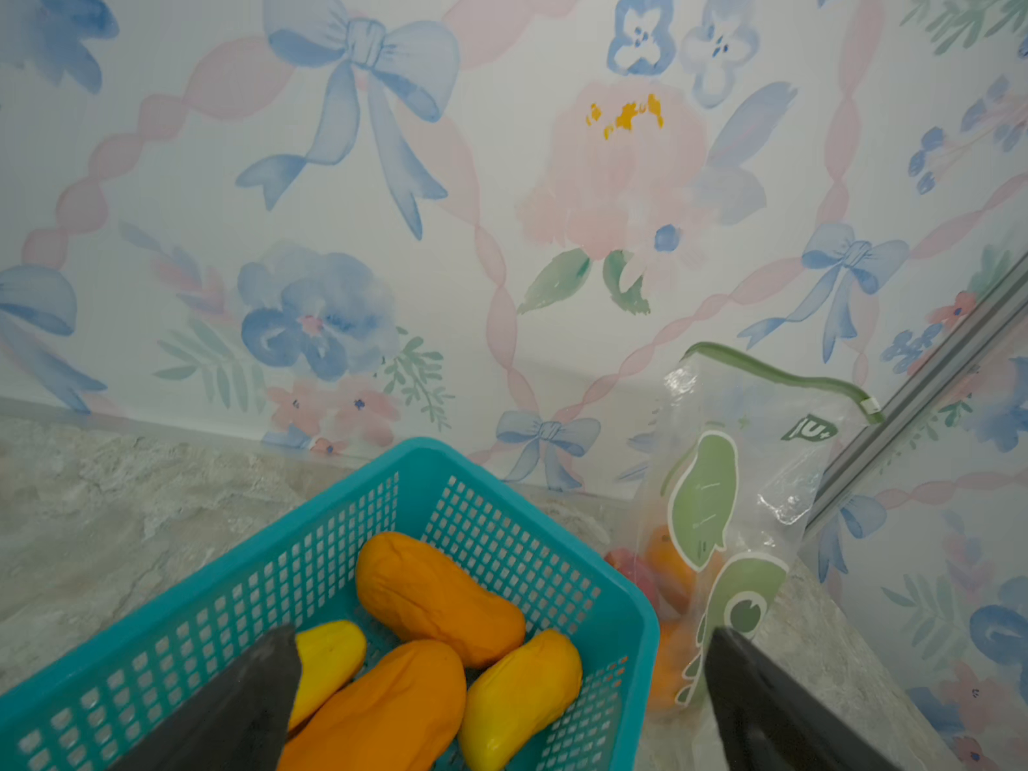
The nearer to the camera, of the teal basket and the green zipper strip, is the teal basket.
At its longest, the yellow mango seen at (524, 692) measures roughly eleven centimetres.
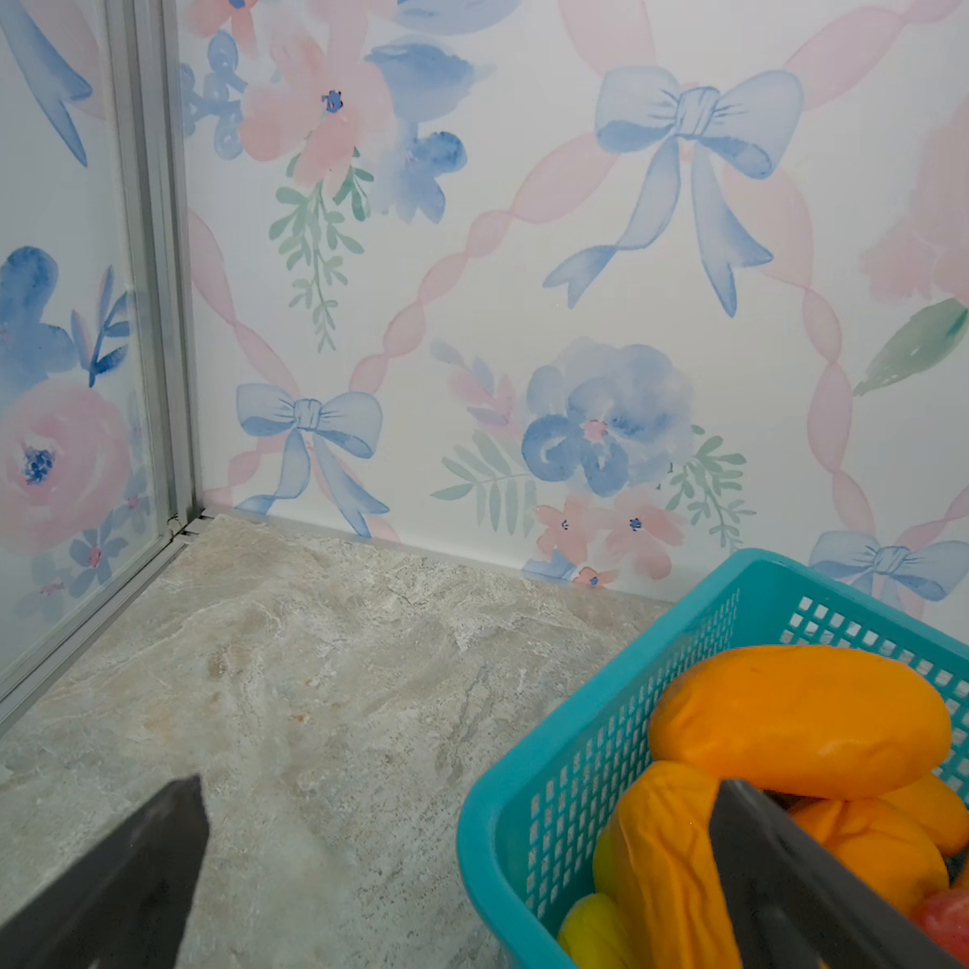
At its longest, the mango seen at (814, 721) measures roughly fourteen centimetres.
